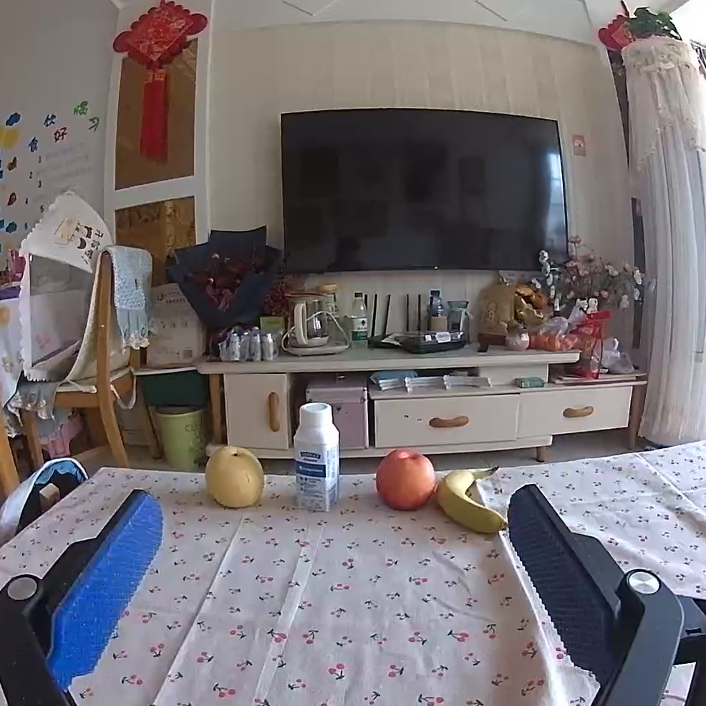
Where along the depth axis is the banana at (469, 503), counting from the camera?
a. 27.2 cm b. 48.3 cm

b.

Looking at the picture, what's the actual width of the white plastic bottle at (318, 455)?
a. 5.6 cm b. 11.7 cm

a.

What is the Euclidean distance between the red apple at (407, 480) and the white plastic bottle at (318, 455)?
a. 6.8 cm b. 2.5 cm c. 11.3 cm d. 4.1 cm

c.

Work out which of the cherry-print tablecloth at (371, 627) and the yellow pear at (235, 476) is closer to the camera.
a. the cherry-print tablecloth b. the yellow pear

a.

